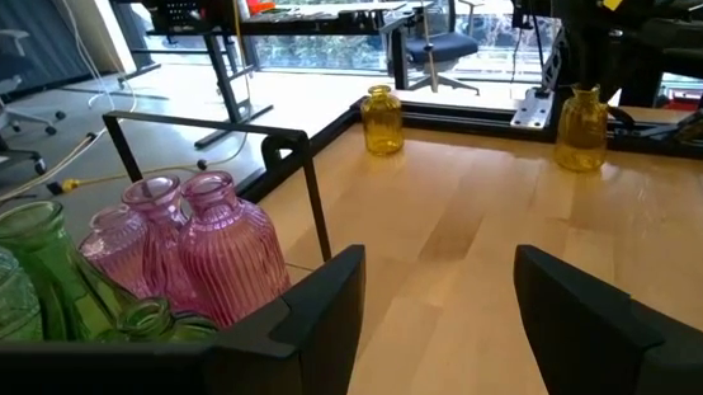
<question>Is the x-value of the red vase at x=232, y=257 larger than that of the green vase at x=83, y=300 in the image?</question>
<answer>yes</answer>
<question>If a person described the red vase at x=232, y=257 as being to the left of the green vase at x=83, y=300 here, did they get it right?</question>
<answer>no</answer>
